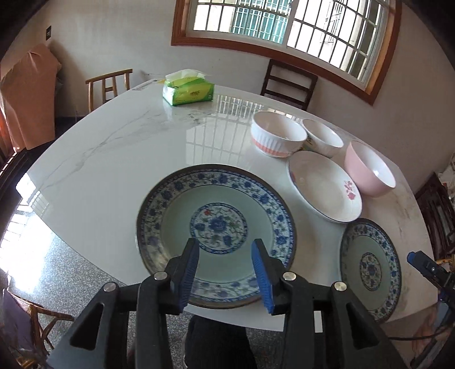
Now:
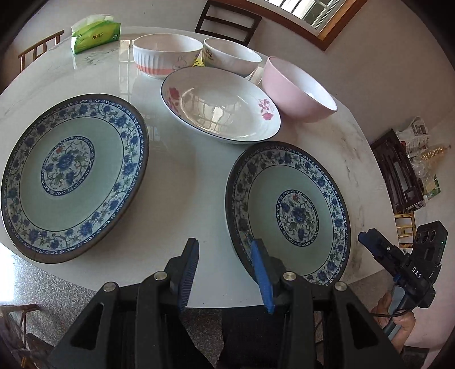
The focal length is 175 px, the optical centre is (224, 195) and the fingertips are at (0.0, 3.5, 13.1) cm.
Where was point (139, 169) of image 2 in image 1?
[292, 242]
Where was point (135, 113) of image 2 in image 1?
[277, 195]
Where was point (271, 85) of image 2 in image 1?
[352, 168]
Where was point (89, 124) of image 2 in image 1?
[233, 195]
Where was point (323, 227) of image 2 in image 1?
[384, 277]
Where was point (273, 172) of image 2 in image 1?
[357, 240]
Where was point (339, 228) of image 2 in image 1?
[394, 278]
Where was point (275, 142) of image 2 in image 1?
[359, 219]
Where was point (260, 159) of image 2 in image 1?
[351, 233]
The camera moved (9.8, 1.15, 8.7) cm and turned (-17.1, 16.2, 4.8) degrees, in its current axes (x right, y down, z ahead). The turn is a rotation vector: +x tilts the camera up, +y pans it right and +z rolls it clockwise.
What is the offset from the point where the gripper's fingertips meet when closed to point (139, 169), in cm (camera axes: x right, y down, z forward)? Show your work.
Match in image 1: (292, 242)
Lens distortion: too large to triangulate
Depth ≈ 13.6 cm
Right of the camera ≈ -7.3 cm
Down from the camera ≈ -2.2 cm
Offset = (right, down, depth) - fingertips = (-7.3, -2.2, 13.6) - (0.0, 3.5, 13.1) = (-7.3, -5.7, 0.5) cm
Between the fingers? no
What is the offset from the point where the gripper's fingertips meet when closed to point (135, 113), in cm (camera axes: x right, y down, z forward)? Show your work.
Match in image 1: (277, 195)
Lens distortion: too large to triangulate
Depth ≈ 15.5 cm
Right of the camera ≈ -9.6 cm
Down from the camera ≈ -8.9 cm
Offset = (right, down, depth) - fingertips = (-9.6, -8.9, 15.5) - (0.0, 3.5, 13.1) = (-9.6, -12.4, 2.4) cm
Between the fingers? no
